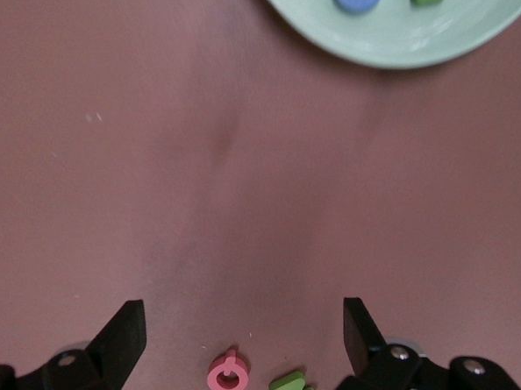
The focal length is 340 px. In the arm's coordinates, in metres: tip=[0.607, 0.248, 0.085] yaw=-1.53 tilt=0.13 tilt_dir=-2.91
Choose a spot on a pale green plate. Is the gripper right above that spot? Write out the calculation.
Pale green plate: pixel (400, 35)
Spot straight below the gripper: (247, 233)
Offset right in the image ≈ 0.099 m
Offset up in the image ≈ 0.133 m
Image right, in the arm's axes = (cos(yaw), sin(yaw)) = (cos(-1.53), sin(-1.53)) = (0.041, -0.999)
Image up, in the arm's axes = (-sin(yaw), cos(yaw)) = (0.999, 0.041)
Move = offset right × image right + offset up × image up = 0.099 × (0.041, -0.999) + 0.133 × (0.999, 0.041) = (0.137, -0.093) m
New position = tip + move = (0.607, 0.248) + (0.137, -0.093) = (0.744, 0.155) m
Length of the move = √(0.137² + (-0.093)²) = 0.166 m
Lined up (within 0.02 m)? 0.166 ≥ 0.02, so no
